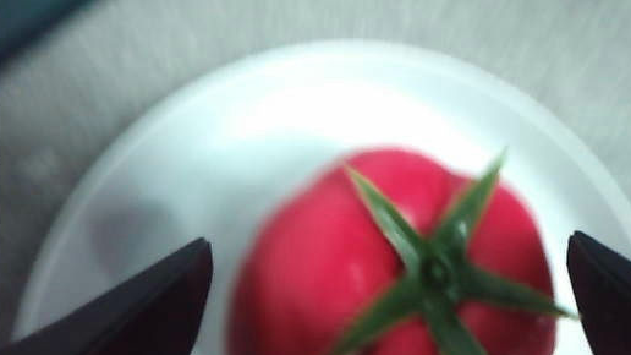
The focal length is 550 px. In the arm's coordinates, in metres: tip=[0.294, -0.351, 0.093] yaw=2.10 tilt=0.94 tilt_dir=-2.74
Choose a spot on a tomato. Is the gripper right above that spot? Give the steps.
Tomato: pixel (395, 301)
Where the gripper would land: (396, 250)
Offset right in the picture ≈ -0.001 m
Offset up in the picture ≈ -0.012 m
Picture right, in the arm's axes = (cos(yaw), sin(yaw)) = (cos(2.10), sin(2.10)) = (-0.505, 0.863)
Picture up, in the arm's axes = (-sin(yaw), cos(yaw)) = (-0.863, -0.505)
Move = offset right * picture right + offset up * picture up = -0.001 * (-0.505, 0.863) + (-0.012) * (-0.863, -0.505) = (0.011, 0.005) m
Goal = tip + move = (0.294, -0.351) + (0.011, 0.005) = (0.305, -0.346) m
Distance to move = sqrt(0.011^2 + 0.005^2) = 0.012 m
Lined up (within 0.02 m)? 0.012 < 0.02, so yes
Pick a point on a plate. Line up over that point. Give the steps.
Plate: pixel (298, 104)
Where the gripper would land: (396, 250)
Offset right in the picture ≈ -0.027 m
Offset up in the picture ≈ 0.069 m
Picture right, in the arm's axes = (cos(yaw), sin(yaw)) = (cos(2.10), sin(2.10)) = (-0.505, 0.863)
Picture up, in the arm's axes = (-sin(yaw), cos(yaw)) = (-0.863, -0.505)
Move = offset right * picture right + offset up * picture up = -0.027 * (-0.505, 0.863) + 0.069 * (-0.863, -0.505) = (-0.046, -0.058) m
Goal = tip + move = (0.294, -0.351) + (-0.046, -0.058) = (0.248, -0.409) m
Distance to move = sqrt((-0.046)^2 + (-0.058)^2) = 0.074 m
Lined up already (within 0.02 m)? 0.074 >= 0.02, so no
